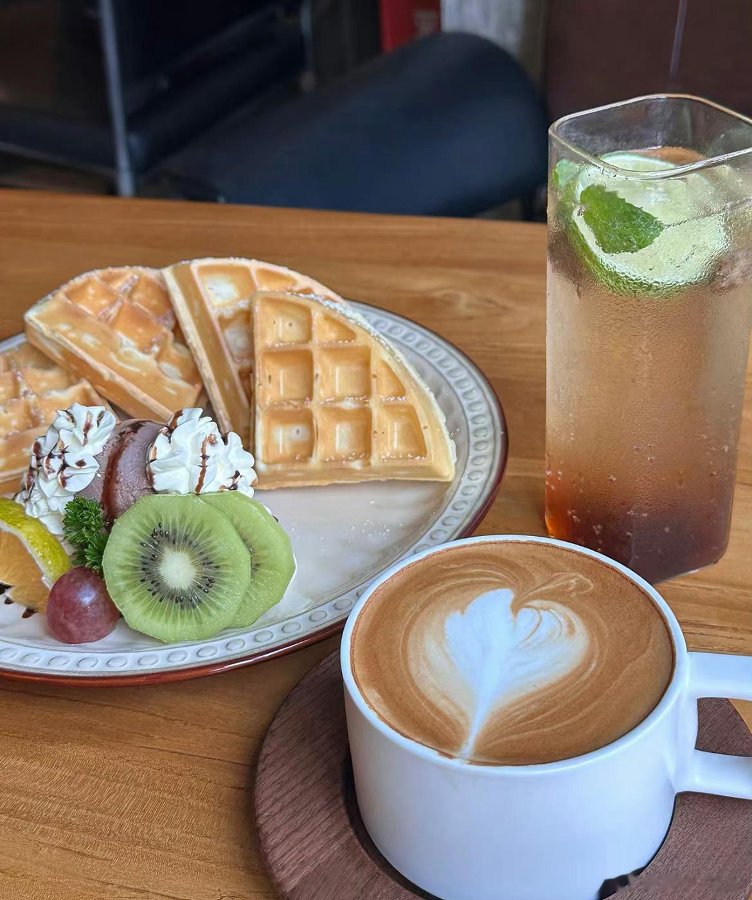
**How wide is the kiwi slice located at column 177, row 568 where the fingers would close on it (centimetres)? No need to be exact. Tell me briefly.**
About 5 cm, judging by the image.

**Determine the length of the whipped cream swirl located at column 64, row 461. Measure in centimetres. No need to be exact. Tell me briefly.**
I'd say 4 cm.

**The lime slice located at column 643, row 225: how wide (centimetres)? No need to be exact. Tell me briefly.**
About 5 cm.

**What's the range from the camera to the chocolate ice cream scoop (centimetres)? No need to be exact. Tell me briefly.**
Its depth is about 51 cm.

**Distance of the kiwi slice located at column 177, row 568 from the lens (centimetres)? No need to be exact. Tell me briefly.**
Looks like 48 cm.

